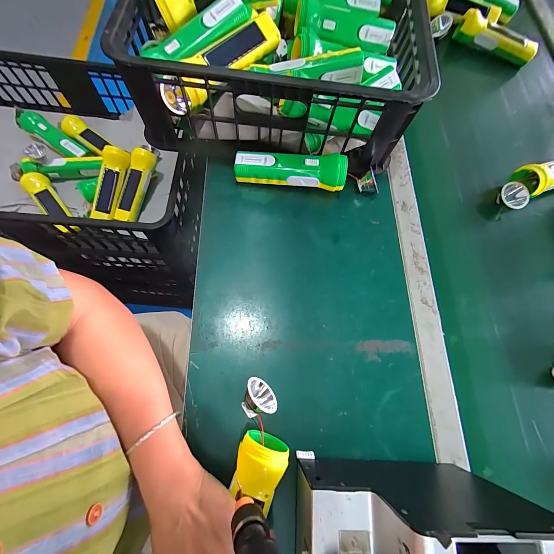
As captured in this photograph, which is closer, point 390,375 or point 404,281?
point 390,375

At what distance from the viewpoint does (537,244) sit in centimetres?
67.1

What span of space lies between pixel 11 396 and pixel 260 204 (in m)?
0.336

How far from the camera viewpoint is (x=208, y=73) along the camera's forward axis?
0.309 m

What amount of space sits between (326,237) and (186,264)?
0.395 meters

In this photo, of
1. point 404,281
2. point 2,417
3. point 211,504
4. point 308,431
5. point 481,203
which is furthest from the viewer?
point 481,203

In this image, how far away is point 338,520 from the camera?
220mm

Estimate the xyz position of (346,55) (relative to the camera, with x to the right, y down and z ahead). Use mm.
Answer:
(95, -303, 362)

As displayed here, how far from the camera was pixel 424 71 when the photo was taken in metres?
0.345

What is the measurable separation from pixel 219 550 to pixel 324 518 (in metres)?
0.093

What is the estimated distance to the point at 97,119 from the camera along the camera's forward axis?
0.703 metres

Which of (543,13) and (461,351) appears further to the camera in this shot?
(543,13)

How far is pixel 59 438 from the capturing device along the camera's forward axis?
0.188 m

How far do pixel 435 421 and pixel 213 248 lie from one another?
0.362 metres

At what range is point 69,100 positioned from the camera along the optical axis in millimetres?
666

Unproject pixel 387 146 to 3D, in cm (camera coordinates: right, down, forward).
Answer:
(16.5, -19.4, 39.5)

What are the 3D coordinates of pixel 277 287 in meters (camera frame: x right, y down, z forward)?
(0.001, 0.015, 0.370)

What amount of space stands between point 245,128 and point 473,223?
425mm

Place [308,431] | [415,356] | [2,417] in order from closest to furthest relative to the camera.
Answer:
[2,417]
[308,431]
[415,356]

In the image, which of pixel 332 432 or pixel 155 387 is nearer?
pixel 155 387

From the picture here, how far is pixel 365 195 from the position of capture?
1.403 feet

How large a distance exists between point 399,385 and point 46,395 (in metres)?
0.357

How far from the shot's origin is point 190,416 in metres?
0.307
